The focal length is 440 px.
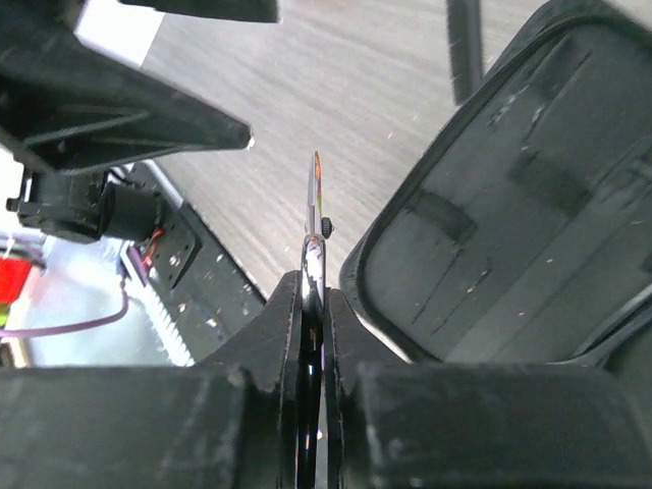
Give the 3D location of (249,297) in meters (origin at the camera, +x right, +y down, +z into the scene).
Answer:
(-0.071, 0.049, 0.407)

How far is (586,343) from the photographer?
0.22m

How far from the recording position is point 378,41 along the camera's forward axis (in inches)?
14.20

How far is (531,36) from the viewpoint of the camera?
0.23 metres

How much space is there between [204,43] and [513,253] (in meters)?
0.46

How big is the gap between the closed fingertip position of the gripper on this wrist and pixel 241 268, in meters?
0.29

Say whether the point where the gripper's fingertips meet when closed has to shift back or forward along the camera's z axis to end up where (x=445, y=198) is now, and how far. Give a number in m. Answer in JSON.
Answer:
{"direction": "forward", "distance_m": 0.104}

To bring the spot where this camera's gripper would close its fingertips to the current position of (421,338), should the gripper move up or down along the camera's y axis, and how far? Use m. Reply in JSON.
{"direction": "down", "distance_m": 0.042}

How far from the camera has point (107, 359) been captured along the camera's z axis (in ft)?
1.83

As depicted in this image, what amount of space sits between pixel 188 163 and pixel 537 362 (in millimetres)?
421

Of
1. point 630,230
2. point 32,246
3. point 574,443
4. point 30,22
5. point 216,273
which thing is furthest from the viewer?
point 32,246

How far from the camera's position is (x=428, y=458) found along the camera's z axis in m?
0.03

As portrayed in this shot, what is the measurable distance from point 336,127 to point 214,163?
16.9cm

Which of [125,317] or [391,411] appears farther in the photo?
[125,317]

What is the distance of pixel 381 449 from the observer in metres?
0.03

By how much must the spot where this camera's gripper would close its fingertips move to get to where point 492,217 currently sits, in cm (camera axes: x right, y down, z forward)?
(9.8, -3.3, 10.2)

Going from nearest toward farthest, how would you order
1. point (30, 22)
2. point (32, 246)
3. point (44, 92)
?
1. point (30, 22)
2. point (44, 92)
3. point (32, 246)

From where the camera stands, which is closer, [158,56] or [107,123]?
[107,123]

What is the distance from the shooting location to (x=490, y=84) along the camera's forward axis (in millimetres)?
231

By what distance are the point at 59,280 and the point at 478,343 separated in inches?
26.67

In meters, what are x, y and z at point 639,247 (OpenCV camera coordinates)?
(0.157, 0.001, 0.218)

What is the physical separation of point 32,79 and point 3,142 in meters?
0.03

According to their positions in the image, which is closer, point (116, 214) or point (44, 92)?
point (44, 92)

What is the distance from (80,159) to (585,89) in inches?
9.55

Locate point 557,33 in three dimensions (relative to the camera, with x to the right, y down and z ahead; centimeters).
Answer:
(11.7, -10.7, 22.1)

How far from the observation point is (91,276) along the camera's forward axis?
627mm

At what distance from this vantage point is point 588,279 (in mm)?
231
